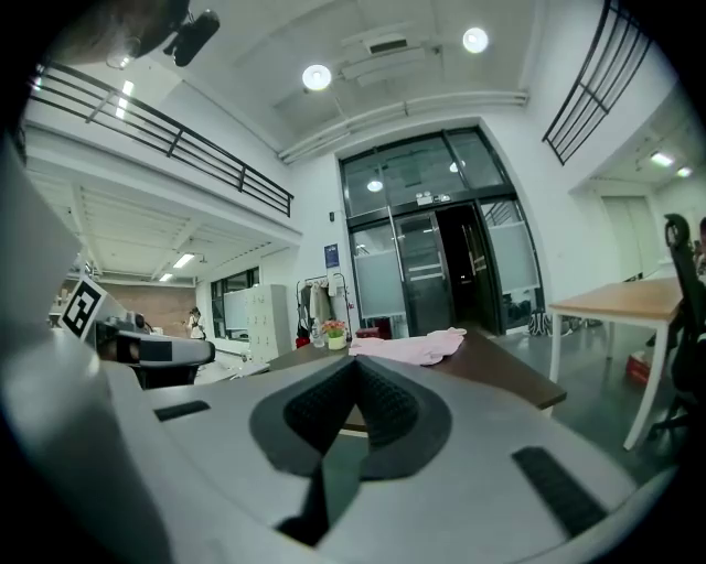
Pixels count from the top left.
the depth at the pink garment at (410, 346)? Answer: 0.82 meters
the depth at pixel (333, 243)? Answer: 3.19 meters
the depth at pixel (318, 308)? Answer: 2.64 meters
the depth at pixel (230, 241)? Answer: 3.22 meters
the depth at pixel (246, 239)? Answer: 3.33 meters
the depth at pixel (498, 197)? Answer: 2.40 meters
Estimate the distance between the camera and pixel (493, 203). Answer: 2.49 meters
How far away does pixel (244, 180) sit from the point where this was shot? Answer: 2.46 meters
